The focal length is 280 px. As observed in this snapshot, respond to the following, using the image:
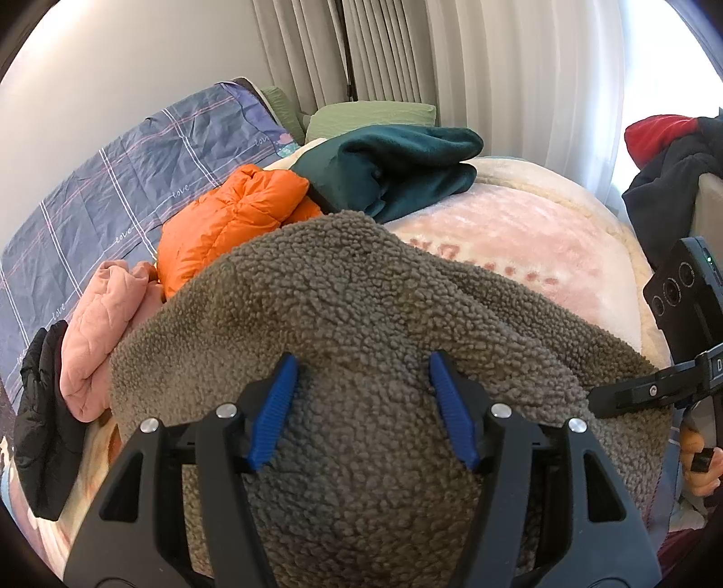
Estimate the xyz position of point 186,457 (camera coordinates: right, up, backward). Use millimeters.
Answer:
(-55, -54, -63)

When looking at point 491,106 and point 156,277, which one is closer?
point 156,277

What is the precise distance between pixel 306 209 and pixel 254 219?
0.071 m

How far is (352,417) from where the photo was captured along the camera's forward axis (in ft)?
0.350

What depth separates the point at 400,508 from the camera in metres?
0.081

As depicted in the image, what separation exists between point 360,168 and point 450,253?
15.5cm

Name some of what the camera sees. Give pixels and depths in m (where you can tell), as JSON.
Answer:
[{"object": "blue plaid sheet", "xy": [100, 190]}, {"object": "orange puffer jacket", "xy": [235, 217], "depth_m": 0.280}, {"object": "clothes-covered chair", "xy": [669, 181]}, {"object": "brown sherpa fleece garment", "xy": [362, 307], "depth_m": 0.134}, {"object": "pink quilted garment", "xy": [104, 316]}, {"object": "dark green fleece", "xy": [398, 167], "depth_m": 0.337}]

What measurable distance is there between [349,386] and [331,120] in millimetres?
1168

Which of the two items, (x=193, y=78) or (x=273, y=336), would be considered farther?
(x=193, y=78)

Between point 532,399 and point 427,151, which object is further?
point 427,151

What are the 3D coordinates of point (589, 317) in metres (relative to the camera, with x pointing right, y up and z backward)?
(0.187, -0.024, -0.171)

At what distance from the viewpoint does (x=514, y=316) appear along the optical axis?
13.7cm

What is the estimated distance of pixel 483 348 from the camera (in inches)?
4.56

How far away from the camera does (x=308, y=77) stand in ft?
3.553

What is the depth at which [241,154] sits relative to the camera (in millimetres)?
916

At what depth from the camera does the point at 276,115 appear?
1.073 m

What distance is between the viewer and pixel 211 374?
0.415 ft

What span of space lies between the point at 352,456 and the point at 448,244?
21.4cm
